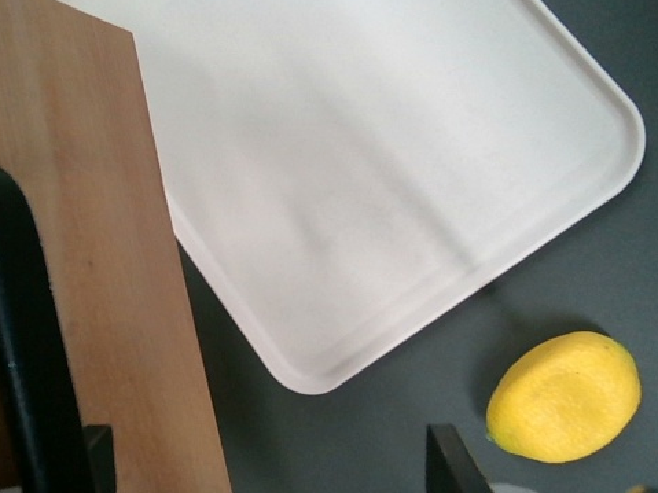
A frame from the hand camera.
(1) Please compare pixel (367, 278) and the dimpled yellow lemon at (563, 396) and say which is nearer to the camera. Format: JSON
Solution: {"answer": "dimpled yellow lemon at (563, 396)"}
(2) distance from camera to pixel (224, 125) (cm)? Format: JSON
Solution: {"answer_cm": 36.6}
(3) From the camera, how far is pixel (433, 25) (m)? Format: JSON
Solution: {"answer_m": 0.313}
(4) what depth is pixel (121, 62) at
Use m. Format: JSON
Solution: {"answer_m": 0.205}
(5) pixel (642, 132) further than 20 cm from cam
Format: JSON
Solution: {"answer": true}
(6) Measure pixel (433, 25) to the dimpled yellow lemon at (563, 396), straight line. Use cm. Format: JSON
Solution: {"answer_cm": 21.8}
